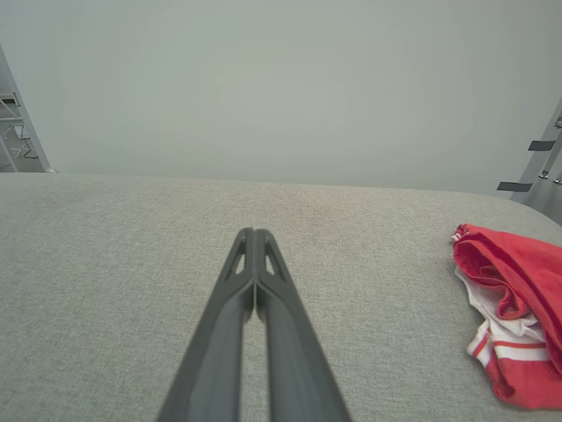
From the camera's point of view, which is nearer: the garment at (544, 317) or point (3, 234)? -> the garment at (544, 317)
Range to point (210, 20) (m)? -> 0.526 m
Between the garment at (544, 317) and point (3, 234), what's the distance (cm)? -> 54.2 cm
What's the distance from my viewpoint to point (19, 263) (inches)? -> 10.7 in
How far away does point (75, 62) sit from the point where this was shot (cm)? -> 58.5 cm
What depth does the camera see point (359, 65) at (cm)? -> 55.4 cm
